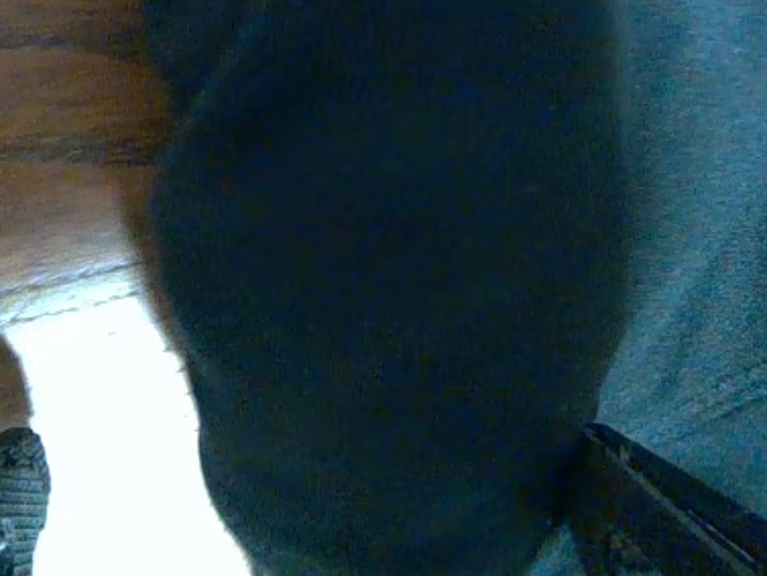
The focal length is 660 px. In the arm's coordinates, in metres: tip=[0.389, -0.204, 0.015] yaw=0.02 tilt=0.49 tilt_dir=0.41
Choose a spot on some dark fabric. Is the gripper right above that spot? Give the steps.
Dark fabric: pixel (495, 53)
Where the gripper would land: (296, 453)
Gap right in the image ~ 0.027 m
Gap up in the image ~ 0.056 m
Image right, in the arm's axes = (cos(yaw), sin(yaw)) = (cos(0.02), sin(0.02)) = (1.000, 0.020)
Image up, in the arm's axes = (-sin(yaw), cos(yaw)) = (-0.020, 1.000)
Move = gap right * image right + gap up * image up = 0.027 * (1.000, 0.020) + 0.056 * (-0.020, 1.000) = (0.026, 0.057) m
Target = tip + move = (0.389, -0.204) + (0.026, 0.057) = (0.415, -0.147) m
Distance to move = sqrt(0.026**2 + 0.057**2) = 0.063 m
Lined up (within 0.02 m)? 0.063 >= 0.02, so no
